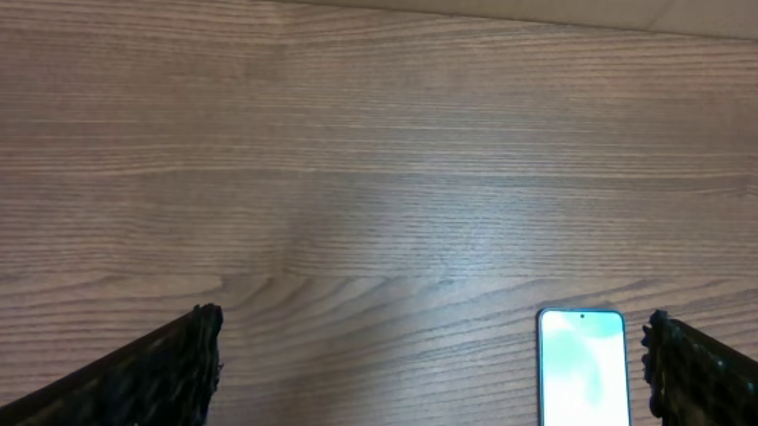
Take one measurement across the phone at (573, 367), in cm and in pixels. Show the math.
True span ≈ 7.6 cm
Endpoints: (538, 369), (626, 366)
Span in pixels = √((626 − 538)² + (369 − 366)²) = 88 px
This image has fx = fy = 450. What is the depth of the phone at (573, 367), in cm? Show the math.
Depth = focal length × true span ÷ span in pixels = 450 × 7.6 ÷ 88 = 38.9 cm
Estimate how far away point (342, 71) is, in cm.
41.9
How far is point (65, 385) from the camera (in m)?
0.063
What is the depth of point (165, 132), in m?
0.384
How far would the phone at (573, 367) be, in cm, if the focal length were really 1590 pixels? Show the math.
Depth = focal length × true span ÷ span in pixels = 1590 × 7.6 ÷ 88 = 137.3 cm
